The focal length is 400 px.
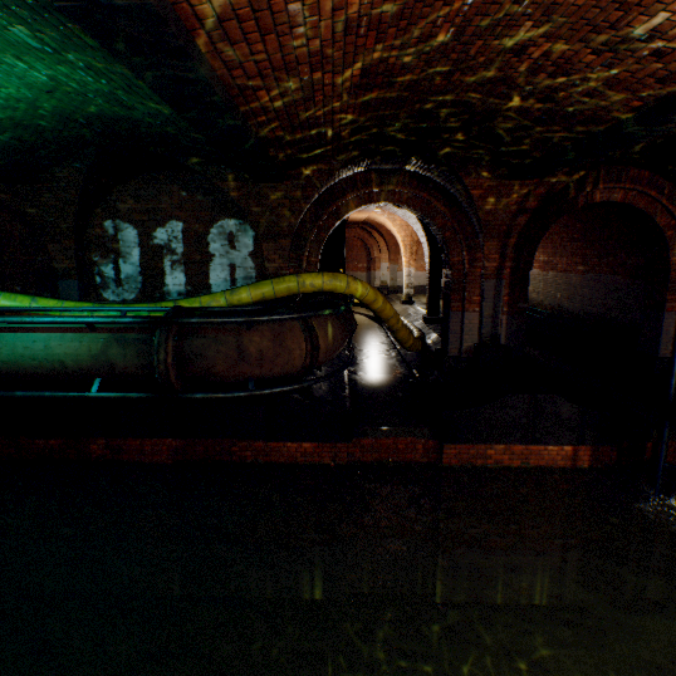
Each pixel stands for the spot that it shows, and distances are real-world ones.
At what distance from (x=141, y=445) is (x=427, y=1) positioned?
27.0ft

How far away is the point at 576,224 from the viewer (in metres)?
13.5

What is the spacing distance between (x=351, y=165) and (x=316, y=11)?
17.4ft

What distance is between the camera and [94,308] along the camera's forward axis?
6.34m

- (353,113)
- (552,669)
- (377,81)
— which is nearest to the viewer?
(377,81)

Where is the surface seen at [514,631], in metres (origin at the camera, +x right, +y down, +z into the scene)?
(3.46, 5.76, 8.47)

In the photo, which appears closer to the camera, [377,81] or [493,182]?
[377,81]

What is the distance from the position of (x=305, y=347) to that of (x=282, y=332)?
450 mm

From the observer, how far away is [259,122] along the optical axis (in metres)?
4.72

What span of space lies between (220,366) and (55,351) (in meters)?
2.33

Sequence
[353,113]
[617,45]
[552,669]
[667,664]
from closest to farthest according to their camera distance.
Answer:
[617,45] < [353,113] < [667,664] < [552,669]

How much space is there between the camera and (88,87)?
13.4 feet

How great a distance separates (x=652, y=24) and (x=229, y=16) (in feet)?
10.7

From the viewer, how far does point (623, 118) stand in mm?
4762

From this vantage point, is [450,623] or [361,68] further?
[450,623]

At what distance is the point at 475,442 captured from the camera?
25.9 ft

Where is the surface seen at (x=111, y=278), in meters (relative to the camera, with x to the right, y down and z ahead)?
(-5.51, -1.47, 9.42)

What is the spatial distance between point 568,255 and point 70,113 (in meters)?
15.2

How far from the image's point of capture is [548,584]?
8.68 metres

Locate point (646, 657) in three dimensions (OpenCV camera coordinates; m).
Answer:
(5.79, 6.00, 8.24)

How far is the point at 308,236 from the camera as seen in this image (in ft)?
30.1

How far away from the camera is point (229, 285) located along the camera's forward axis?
950 cm
